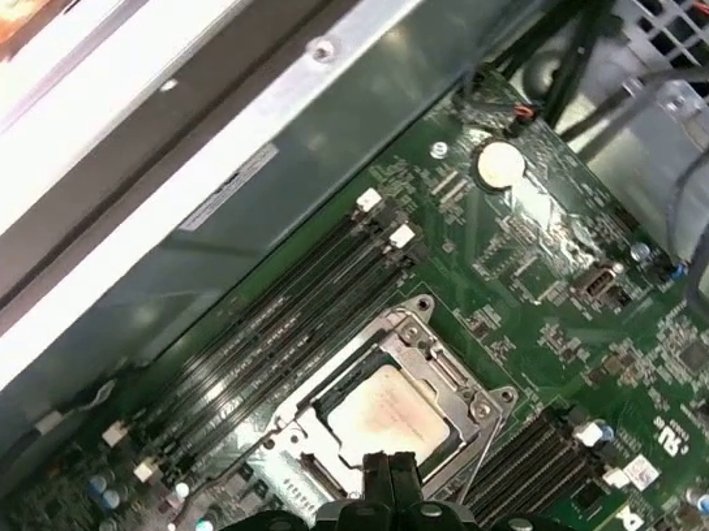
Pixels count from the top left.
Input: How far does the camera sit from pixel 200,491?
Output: 23.3 centimetres.
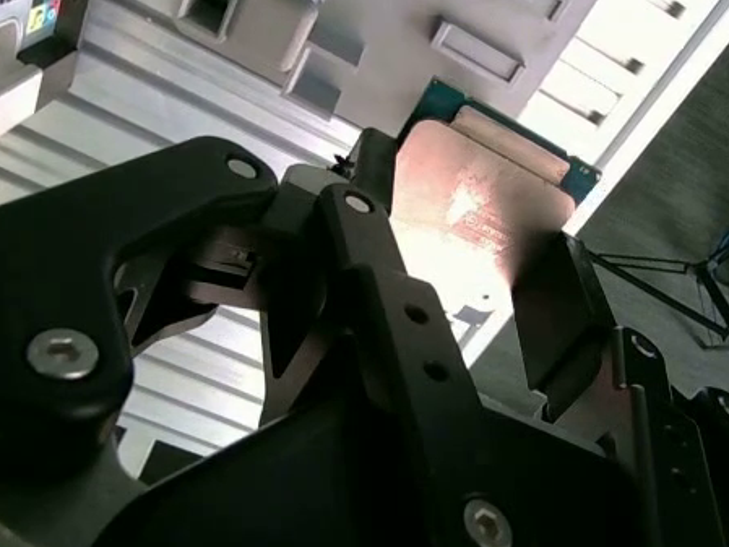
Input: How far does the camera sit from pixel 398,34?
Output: 38.5 centimetres.
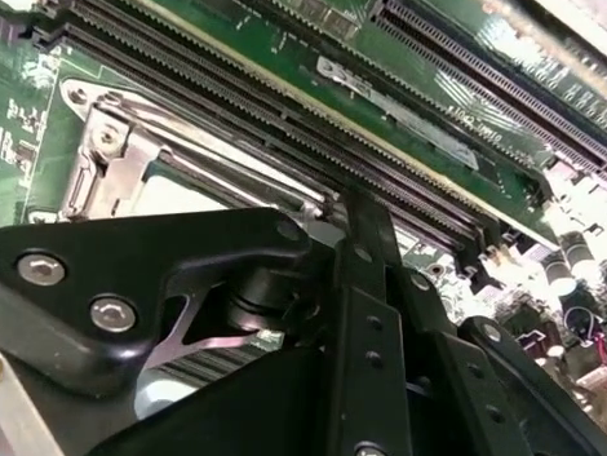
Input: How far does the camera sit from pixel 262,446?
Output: 6.6 centimetres.
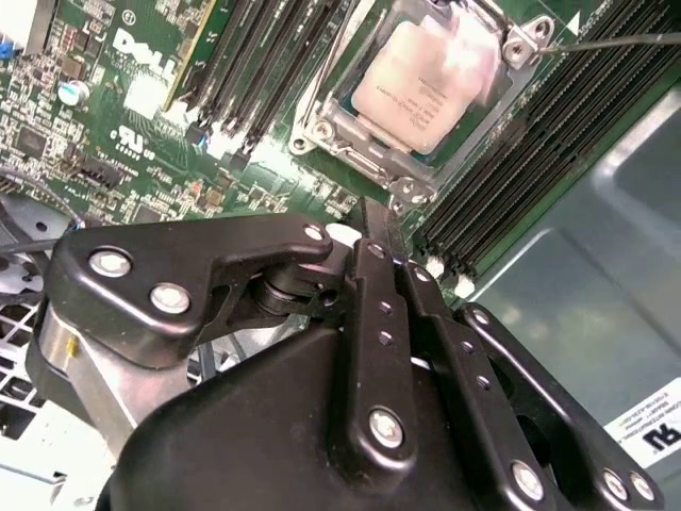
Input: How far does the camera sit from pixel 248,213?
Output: 20.9 centimetres.
